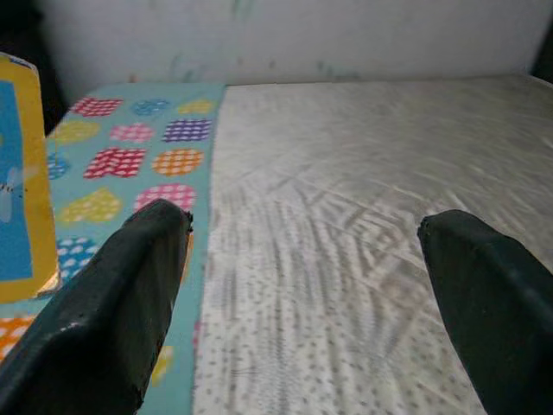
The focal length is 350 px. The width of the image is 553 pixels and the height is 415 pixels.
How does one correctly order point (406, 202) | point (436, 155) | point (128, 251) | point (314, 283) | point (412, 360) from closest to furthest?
point (128, 251)
point (412, 360)
point (314, 283)
point (406, 202)
point (436, 155)

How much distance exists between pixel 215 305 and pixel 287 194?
0.310 metres

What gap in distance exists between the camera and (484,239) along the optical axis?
0.076 meters

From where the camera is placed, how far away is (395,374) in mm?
446

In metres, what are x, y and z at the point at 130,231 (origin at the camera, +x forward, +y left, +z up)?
(0.073, 0.031, -0.006)

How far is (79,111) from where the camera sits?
1076 millimetres

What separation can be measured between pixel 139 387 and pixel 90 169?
88.5 cm

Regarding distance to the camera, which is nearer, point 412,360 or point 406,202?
point 412,360

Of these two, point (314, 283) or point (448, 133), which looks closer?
point (314, 283)

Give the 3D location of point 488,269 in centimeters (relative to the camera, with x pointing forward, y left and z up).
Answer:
(7.1, -4.3, -1.3)

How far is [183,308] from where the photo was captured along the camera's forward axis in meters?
0.531

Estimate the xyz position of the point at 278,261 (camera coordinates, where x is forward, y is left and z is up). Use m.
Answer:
(0.605, -0.002, -0.100)

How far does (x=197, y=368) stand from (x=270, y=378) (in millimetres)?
97

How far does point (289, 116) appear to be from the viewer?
108.4 cm

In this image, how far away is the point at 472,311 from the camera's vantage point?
0.077 m

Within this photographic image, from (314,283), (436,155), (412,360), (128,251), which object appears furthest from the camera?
(436,155)

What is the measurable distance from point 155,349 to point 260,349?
17.03 inches

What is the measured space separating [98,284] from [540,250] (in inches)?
29.68

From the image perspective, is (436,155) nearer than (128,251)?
No

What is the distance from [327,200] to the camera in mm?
743

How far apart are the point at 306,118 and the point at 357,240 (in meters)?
0.549

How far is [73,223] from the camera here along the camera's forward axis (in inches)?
27.17

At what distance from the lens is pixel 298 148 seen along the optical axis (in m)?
0.922
